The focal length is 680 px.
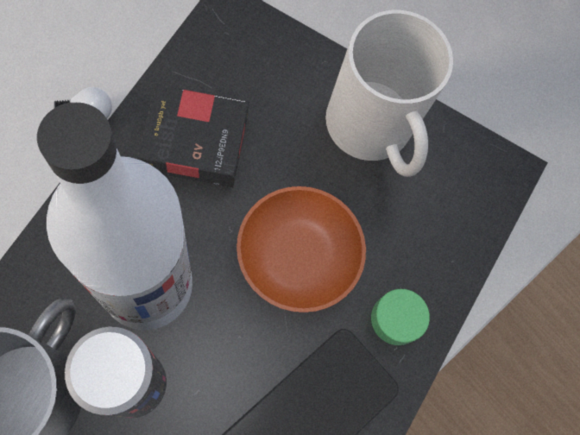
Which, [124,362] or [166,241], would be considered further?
[124,362]

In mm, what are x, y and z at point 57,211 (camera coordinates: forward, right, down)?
(354, -123, -3)

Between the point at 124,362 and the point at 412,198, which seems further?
the point at 412,198

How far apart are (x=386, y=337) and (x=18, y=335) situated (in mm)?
281

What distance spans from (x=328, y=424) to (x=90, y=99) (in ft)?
1.08

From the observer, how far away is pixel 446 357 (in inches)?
22.43

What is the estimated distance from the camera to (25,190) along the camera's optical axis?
0.57 meters

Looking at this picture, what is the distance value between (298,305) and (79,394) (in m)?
0.20

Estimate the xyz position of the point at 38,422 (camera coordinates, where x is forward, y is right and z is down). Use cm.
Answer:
(51.6, -19.4, 15.8)

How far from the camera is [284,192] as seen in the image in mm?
569

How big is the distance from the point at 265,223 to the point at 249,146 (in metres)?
0.08

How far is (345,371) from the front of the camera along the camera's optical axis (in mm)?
548

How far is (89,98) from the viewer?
0.57 m

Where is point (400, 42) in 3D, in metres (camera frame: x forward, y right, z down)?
(0.567, 0.090, -0.144)

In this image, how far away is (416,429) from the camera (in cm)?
115.4

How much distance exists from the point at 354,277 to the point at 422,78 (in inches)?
6.99

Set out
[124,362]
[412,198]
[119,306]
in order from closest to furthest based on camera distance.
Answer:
1. [124,362]
2. [119,306]
3. [412,198]

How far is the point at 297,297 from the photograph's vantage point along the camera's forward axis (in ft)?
1.84

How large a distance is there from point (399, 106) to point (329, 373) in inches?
8.49

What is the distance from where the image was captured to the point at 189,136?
572 millimetres

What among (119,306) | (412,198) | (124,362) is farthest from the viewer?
(412,198)

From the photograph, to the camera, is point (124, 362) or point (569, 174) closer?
point (124, 362)

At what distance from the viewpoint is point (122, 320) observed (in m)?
0.51
